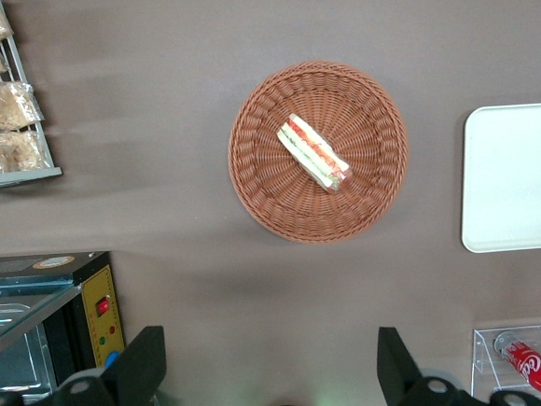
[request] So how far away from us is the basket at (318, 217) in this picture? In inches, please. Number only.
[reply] 25.4
